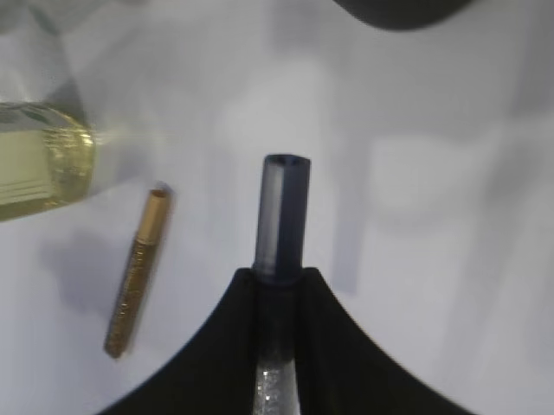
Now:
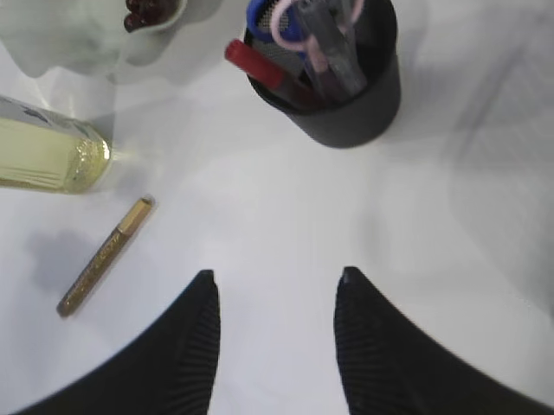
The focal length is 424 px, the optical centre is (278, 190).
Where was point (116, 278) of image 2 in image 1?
[160, 300]
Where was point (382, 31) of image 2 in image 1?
out of view
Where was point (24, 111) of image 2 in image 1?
out of view
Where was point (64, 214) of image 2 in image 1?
[69, 233]
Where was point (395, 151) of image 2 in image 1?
out of view
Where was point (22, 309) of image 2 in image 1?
[70, 353]
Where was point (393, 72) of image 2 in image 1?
out of view
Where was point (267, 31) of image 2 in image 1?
out of view
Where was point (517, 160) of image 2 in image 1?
out of view
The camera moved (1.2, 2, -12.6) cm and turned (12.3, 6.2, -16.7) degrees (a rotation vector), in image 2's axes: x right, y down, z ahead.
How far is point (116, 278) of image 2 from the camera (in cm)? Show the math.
In image 1: (160, 300)
Lens distortion: small
With the camera's turn undone = (160, 300) rotated by (-12.3, -6.2, 16.7) degrees = (53, 358)
Disparity in y = 358 − 278 = 80 px
Pixels from centre = 358 − 190 = 168 px
Depth = (focal length × move down − pixels from centre × move ahead) ÷ disparity = (424 × 2 − 168 × (-12.6)) ÷ 80 = (848 − (-2116.8)) ÷ 80 = 2964.8 ÷ 80 = 37.1 cm
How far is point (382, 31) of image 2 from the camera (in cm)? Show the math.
In image 1: out of view, so can't triangulate
Depth by eye ≈ 22.5 cm
